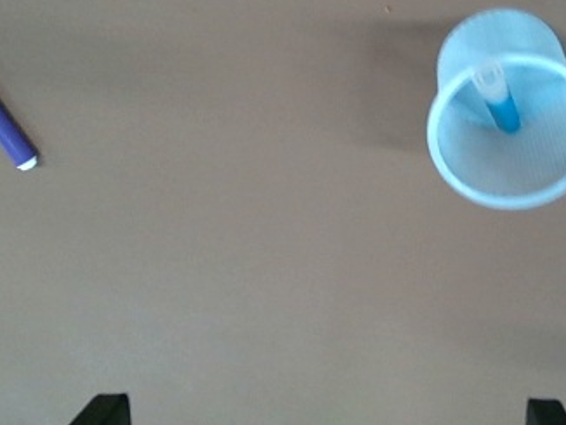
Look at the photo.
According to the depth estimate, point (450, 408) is 23.5 inches from the camera.
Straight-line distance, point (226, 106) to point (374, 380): 11.0 inches.
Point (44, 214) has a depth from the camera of 22.1 inches.
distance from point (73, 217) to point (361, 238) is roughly 9.0 inches
